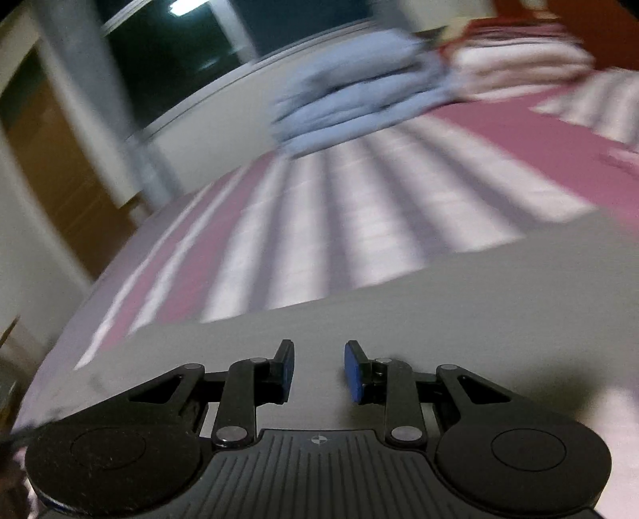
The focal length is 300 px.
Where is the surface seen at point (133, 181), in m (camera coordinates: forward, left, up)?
(1.577, 1.212, 0.620)

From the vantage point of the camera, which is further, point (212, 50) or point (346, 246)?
point (212, 50)

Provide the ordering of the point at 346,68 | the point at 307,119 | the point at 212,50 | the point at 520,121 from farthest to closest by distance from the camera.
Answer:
the point at 212,50 → the point at 307,119 → the point at 346,68 → the point at 520,121

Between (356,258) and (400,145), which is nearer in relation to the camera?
(356,258)

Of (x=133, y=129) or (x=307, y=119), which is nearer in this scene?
(x=307, y=119)

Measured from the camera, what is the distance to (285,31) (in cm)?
122.1

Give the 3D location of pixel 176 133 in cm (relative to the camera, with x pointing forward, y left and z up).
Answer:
(148.2, 86.7, 86.4)

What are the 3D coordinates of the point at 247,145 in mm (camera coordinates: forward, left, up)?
(1549, 423, 751)

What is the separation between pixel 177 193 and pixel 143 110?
62.7 cm

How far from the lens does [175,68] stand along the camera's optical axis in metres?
1.287

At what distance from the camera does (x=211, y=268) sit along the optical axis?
16.58 inches

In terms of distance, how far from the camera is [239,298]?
32.4cm

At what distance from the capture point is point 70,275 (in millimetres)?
1827

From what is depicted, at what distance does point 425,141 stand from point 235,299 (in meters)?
0.426

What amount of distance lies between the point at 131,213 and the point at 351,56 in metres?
1.750

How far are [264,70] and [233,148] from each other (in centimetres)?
49.6

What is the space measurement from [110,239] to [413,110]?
2.127 meters

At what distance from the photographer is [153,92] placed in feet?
4.440

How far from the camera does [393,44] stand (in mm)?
568

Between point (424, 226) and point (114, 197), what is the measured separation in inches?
81.40

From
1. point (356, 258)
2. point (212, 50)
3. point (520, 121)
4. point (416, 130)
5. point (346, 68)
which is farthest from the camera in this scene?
point (212, 50)

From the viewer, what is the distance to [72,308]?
1788 millimetres

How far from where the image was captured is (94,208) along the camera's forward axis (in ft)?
5.339
